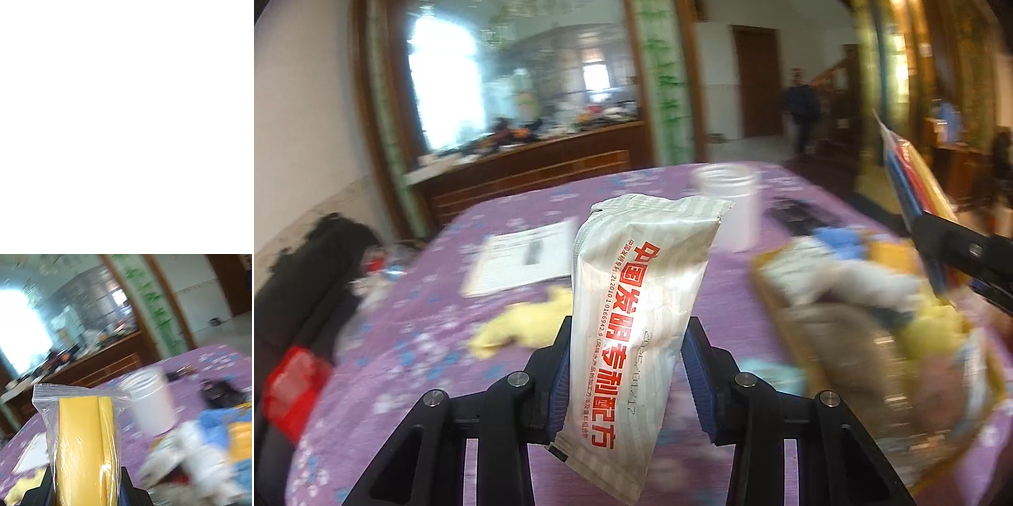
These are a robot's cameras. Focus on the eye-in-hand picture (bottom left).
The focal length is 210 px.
Input: In this picture, how far from the camera is the yellow box at (x=80, y=465)?
Output: ~0.10 m
Input: The yellow box at (x=80, y=465) from the white jar at (x=151, y=402), distance?
Output: ~0.27 m
Input: Ranking the white jar at (x=151, y=402) and the spot at pixel (x=93, y=330) by distance from the camera, which comes out farther?
Output: the spot at pixel (x=93, y=330)
Input: Tell me how far it is between the spot at pixel (x=115, y=285) and the spot at pixel (x=154, y=288).
Output: ~0.27 m
Input: Which one is closer to the lens, the spot at pixel (x=108, y=332) or the spot at pixel (x=202, y=350), in this image?
Output: the spot at pixel (x=202, y=350)
Input: What's the distance to the spot at pixel (x=154, y=288) from the camera position?
Output: ~1.34 m
